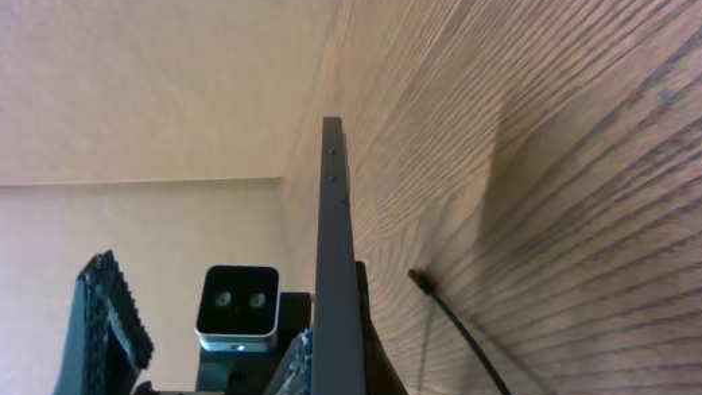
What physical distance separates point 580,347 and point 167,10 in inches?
17.89

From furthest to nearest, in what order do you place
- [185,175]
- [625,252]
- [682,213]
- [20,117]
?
[185,175]
[20,117]
[625,252]
[682,213]

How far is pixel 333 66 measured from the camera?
490 mm

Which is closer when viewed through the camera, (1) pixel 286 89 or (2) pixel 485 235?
(2) pixel 485 235

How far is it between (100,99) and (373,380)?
61.4cm

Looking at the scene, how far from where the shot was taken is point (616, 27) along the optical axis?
0.159m

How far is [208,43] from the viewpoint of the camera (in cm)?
49.3

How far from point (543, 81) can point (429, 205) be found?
130 millimetres

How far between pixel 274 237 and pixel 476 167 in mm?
746

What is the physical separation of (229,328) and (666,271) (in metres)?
0.189

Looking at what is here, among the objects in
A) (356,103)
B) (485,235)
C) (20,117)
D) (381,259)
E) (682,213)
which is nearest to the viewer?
(682,213)

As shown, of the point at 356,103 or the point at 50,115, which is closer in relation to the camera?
the point at 356,103

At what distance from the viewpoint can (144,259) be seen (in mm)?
853

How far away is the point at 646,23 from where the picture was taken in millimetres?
148

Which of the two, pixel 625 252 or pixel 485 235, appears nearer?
pixel 625 252

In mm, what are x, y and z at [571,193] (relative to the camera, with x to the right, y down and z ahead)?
(94, -2, 185)

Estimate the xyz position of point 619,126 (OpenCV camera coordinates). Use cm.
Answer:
(10.0, -2.6, 16.1)

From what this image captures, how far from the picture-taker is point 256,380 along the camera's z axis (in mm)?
193

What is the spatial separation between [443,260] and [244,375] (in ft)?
0.501

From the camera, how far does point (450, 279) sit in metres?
0.287

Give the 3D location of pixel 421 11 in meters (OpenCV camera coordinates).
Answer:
(0.047, -0.125, 0.294)

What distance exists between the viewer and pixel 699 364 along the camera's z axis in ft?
0.462

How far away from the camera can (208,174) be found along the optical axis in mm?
852
